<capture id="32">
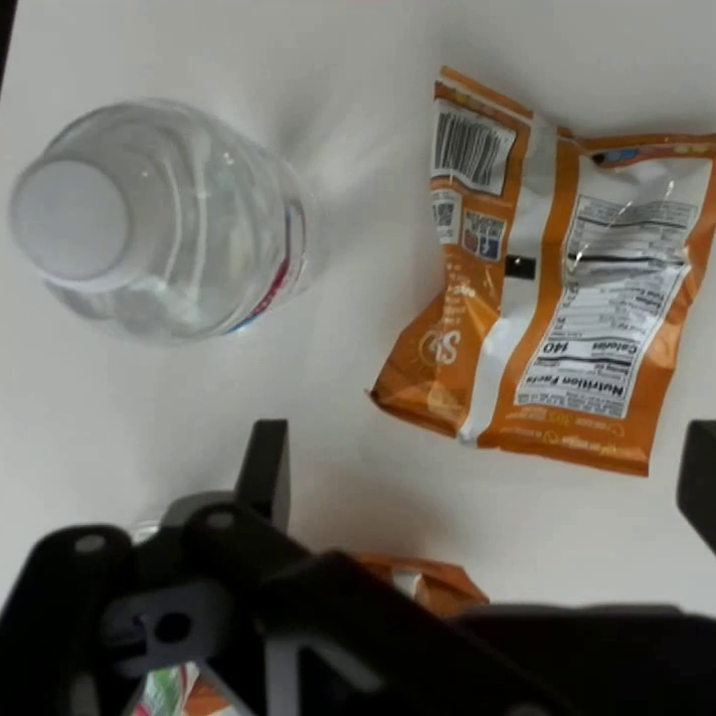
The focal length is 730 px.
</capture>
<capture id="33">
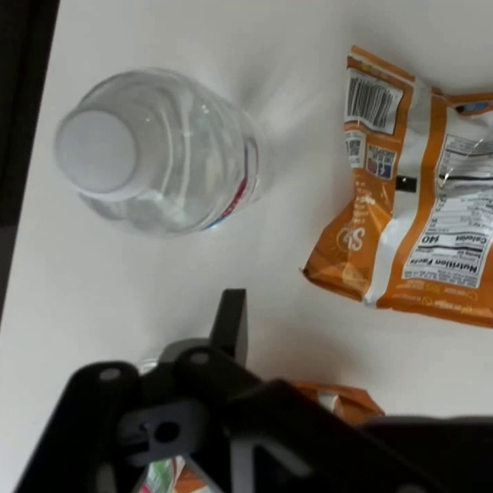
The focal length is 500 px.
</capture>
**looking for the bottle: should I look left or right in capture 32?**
left

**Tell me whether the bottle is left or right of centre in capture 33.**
left

